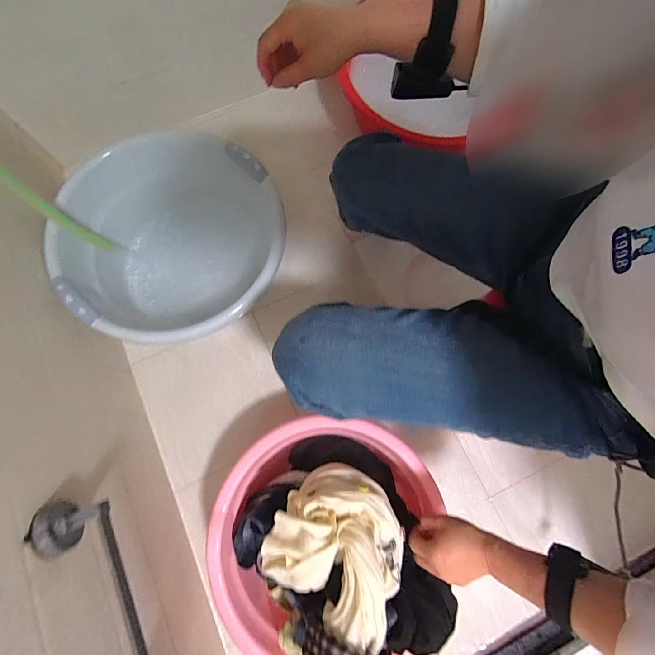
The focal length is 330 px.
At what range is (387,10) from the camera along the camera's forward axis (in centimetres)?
33.5

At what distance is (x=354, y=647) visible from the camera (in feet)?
1.345

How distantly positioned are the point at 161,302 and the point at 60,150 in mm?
491

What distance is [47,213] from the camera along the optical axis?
1.814 feet

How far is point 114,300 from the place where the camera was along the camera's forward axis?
662 millimetres

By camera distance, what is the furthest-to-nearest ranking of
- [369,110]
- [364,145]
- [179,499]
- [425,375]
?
[369,110] → [179,499] → [364,145] → [425,375]

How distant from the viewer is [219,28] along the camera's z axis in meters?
0.705

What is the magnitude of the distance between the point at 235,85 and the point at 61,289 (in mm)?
695

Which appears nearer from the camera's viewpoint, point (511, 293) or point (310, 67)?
point (310, 67)

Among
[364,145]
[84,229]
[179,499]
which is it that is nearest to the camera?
[364,145]

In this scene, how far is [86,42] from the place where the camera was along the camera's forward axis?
67.2 cm

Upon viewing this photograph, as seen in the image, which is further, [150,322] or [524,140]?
[150,322]

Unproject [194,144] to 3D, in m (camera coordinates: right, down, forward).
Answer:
(-0.299, -0.412, 0.730)

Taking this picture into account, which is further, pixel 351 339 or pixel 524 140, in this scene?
pixel 524 140

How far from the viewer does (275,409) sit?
75.2cm

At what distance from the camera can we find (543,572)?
353 mm

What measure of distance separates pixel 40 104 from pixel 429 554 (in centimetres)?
118.4

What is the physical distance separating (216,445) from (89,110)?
871 mm

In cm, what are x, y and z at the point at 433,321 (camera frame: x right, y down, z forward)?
(12.5, -0.7, 38.4)

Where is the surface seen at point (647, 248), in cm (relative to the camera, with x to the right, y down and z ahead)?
(21.1, -5.2, 21.4)

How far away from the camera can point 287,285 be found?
2.613ft

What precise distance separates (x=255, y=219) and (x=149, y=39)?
429 mm

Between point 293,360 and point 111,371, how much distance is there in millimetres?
538
